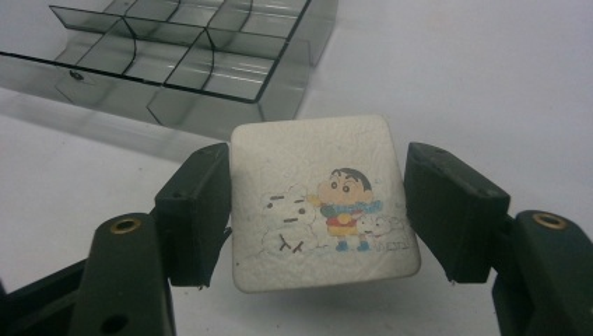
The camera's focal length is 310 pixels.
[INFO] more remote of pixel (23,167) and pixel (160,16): Pixel (160,16)
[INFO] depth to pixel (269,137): 4 in
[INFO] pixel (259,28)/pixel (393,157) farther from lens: Pixel (259,28)
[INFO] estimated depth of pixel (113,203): 6 in
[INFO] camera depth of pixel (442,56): 7 in
